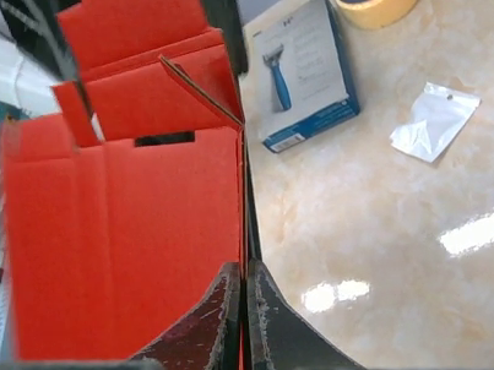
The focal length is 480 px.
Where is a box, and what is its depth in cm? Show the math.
Position in the image: (300, 61)
Endpoints: (257, 83), (347, 61)
Size in pixels = sqrt((347 - 257)**2 + (83 - 61)**2) = 93 px
Physical size ~ 11.5 cm
Distance from the camera = focal length * physical size / size in pixels = 480 * 11.5 / 93 = 59.4 cm
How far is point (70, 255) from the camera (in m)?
0.196
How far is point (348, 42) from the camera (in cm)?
58.7
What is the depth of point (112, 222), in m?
0.189
